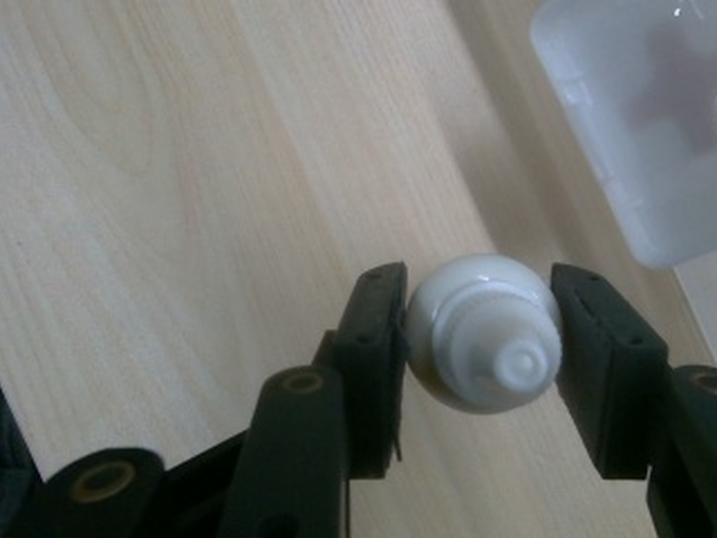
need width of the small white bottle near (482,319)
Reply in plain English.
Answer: The true width of the small white bottle near (482,319) is 3 cm.
